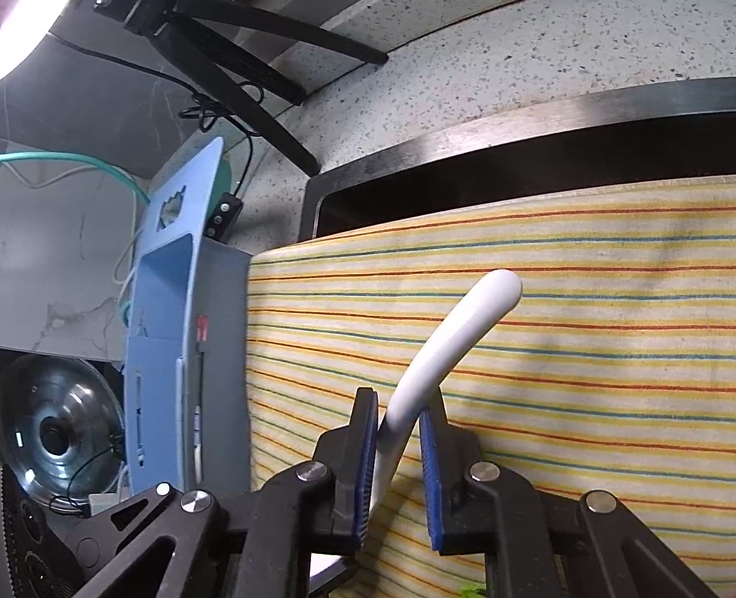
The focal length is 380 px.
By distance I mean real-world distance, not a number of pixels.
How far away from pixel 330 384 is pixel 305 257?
6.8 centimetres

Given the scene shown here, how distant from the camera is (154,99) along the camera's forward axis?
12.60 inches

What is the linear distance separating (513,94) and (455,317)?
14.9 centimetres

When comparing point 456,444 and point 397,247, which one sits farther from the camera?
point 397,247

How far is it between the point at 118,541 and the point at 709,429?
0.154 meters

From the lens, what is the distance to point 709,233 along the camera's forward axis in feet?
0.253

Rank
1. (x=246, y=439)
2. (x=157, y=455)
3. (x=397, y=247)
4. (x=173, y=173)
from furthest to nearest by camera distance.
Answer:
(x=173, y=173) → (x=157, y=455) → (x=246, y=439) → (x=397, y=247)

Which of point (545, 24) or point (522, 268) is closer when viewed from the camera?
point (522, 268)

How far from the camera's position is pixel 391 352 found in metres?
0.156

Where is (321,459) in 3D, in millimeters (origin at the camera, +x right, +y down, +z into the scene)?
(-13, 42, 93)

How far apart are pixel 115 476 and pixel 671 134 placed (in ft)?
2.764

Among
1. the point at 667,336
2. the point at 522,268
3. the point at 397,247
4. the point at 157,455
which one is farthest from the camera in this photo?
the point at 157,455

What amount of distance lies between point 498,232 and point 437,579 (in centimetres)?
14.1

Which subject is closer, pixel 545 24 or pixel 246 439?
pixel 545 24

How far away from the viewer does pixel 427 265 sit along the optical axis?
0.149 metres

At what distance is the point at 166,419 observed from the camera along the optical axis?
330mm

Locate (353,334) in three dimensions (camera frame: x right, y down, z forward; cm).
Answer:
(-0.7, 1.6, 17.2)

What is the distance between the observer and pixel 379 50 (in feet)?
0.797

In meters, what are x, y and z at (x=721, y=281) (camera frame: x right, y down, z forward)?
(0.102, -0.005, 0.074)

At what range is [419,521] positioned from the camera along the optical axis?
13.4cm

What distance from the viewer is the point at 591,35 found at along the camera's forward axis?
141 mm

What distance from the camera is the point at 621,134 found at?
12.9 centimetres

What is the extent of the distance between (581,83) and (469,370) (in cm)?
15.3
